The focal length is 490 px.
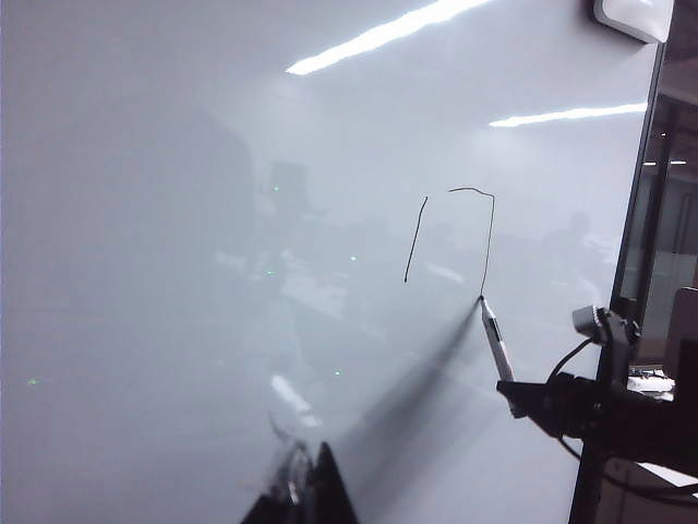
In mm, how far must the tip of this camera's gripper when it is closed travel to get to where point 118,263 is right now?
353

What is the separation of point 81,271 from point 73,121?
0.367 feet

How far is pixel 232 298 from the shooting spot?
1.449 ft

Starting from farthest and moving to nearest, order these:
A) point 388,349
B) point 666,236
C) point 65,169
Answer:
point 666,236 → point 388,349 → point 65,169

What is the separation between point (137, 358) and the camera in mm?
415

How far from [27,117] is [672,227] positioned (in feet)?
11.671

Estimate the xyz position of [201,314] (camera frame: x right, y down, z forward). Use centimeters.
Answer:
(-13.7, 4.5, 43.1)

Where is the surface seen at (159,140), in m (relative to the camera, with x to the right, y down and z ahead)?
(-0.157, -0.097, 0.393)

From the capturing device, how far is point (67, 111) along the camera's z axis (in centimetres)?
36.2

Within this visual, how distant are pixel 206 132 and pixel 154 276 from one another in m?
0.126

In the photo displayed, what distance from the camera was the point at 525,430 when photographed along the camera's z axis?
0.641 meters

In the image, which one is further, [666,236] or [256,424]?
[666,236]

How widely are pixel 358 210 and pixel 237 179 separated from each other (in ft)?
0.396

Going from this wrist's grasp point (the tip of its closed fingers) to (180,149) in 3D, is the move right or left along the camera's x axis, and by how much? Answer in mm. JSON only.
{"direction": "left", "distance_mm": 134}

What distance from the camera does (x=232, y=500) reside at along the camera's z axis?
473mm

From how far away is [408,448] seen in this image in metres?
0.556

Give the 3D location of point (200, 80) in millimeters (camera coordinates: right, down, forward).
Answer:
(-126, -146, 398)

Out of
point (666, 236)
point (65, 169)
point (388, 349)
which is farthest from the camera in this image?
point (666, 236)

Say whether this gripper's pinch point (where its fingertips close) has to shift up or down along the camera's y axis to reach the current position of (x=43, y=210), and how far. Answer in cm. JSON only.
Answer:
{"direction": "up", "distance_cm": 7.7}

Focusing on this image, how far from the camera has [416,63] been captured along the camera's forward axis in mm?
486

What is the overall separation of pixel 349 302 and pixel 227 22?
0.886 feet

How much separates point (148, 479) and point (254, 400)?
0.360 feet

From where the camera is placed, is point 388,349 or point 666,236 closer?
point 388,349

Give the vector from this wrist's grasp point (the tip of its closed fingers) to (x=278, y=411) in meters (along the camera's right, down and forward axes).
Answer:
(-0.068, 0.106, 0.387)

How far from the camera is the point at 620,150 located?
2.129 ft

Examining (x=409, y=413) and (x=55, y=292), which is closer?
(x=55, y=292)

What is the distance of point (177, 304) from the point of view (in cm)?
42.1
